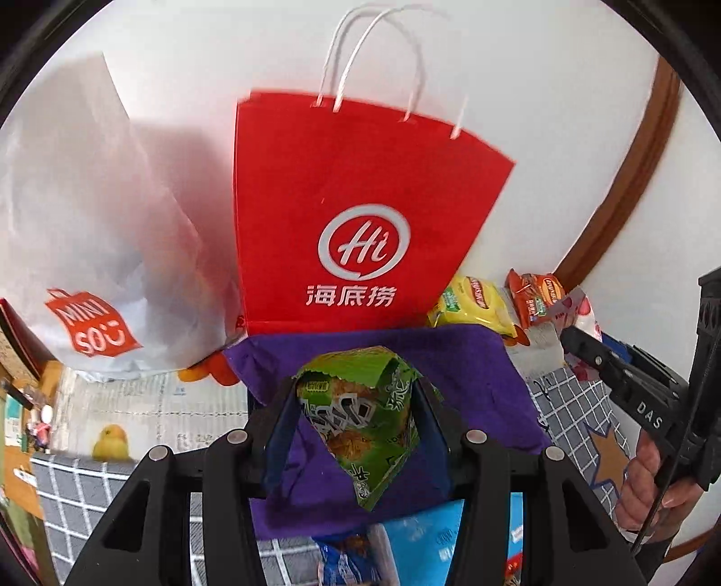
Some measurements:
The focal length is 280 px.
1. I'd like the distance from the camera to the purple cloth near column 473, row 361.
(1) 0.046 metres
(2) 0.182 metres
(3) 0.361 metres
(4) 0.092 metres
3
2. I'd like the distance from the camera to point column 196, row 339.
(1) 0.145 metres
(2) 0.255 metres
2
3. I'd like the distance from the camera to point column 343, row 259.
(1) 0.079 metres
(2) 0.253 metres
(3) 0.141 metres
2
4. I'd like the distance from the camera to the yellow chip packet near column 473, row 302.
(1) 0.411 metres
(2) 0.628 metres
1
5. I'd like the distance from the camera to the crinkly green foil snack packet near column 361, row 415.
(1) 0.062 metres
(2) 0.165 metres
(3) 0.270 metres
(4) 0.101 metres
4
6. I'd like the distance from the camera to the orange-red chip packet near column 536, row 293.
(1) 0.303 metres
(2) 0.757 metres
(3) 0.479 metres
3
